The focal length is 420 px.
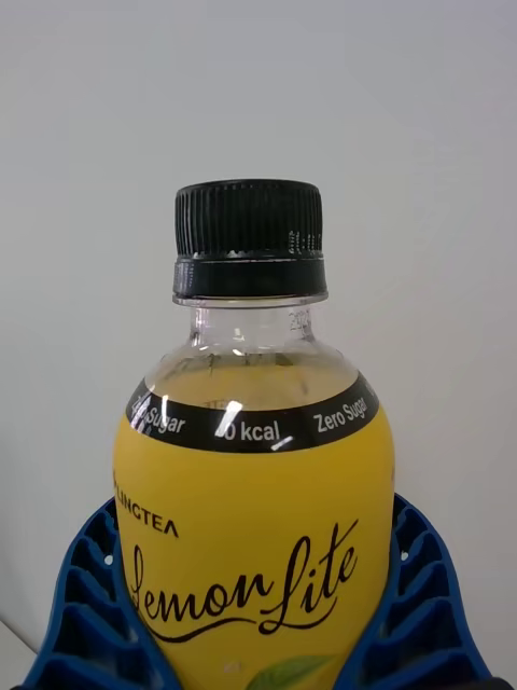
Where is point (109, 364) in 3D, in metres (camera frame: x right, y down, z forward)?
(-0.121, 0.016, 0.346)

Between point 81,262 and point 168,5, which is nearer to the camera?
point 168,5

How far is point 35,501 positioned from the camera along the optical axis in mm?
476

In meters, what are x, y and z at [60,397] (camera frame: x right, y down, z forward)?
(-0.188, 0.049, 0.404)

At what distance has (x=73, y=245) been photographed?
13.39 inches

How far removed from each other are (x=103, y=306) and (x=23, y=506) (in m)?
0.32

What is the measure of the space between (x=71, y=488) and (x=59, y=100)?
347 millimetres

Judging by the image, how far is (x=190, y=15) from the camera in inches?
9.82

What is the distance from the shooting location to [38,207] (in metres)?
0.36

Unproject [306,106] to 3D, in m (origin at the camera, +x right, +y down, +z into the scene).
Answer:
(0.026, -0.127, 0.223)

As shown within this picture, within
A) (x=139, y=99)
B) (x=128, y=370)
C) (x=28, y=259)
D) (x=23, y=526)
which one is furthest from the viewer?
(x=23, y=526)

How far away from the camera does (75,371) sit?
377mm

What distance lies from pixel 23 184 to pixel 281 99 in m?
0.26

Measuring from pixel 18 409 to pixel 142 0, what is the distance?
0.39 metres

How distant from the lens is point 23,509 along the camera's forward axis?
19.62 inches

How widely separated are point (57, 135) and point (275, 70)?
193mm

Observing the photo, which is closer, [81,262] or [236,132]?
[236,132]

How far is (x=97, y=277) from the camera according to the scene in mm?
333

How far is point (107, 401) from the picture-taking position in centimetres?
35.8

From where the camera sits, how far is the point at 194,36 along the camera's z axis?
9.82 inches

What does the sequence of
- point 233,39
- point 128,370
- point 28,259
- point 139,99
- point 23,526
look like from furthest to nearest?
point 23,526 → point 28,259 → point 128,370 → point 139,99 → point 233,39

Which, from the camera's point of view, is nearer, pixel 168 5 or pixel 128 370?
pixel 168 5
